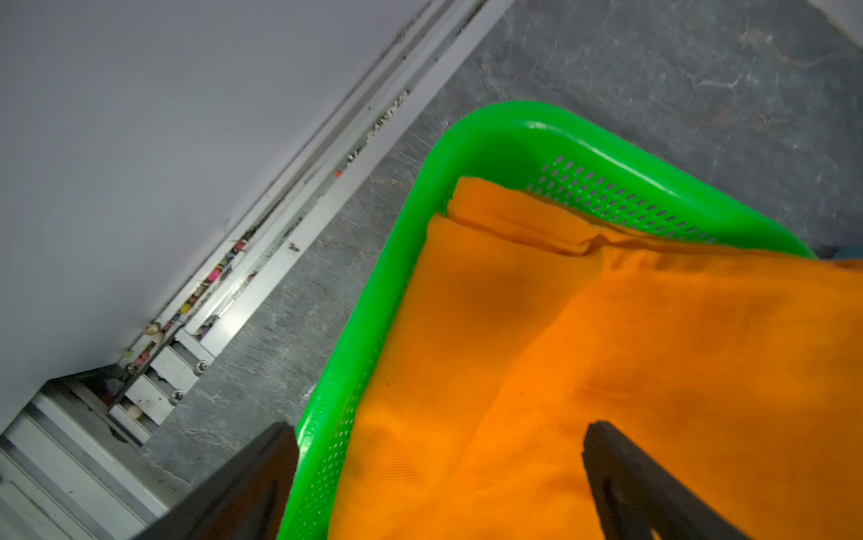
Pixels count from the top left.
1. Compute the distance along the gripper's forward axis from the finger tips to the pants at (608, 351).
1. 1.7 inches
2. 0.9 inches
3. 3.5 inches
3
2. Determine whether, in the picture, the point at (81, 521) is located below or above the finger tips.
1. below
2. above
1
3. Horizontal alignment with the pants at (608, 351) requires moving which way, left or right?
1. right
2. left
1
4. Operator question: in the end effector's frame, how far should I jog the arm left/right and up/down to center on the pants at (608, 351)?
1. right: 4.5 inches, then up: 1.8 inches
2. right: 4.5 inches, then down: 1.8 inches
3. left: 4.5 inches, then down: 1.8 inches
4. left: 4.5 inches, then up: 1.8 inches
2
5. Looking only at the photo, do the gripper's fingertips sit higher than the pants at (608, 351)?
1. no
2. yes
1
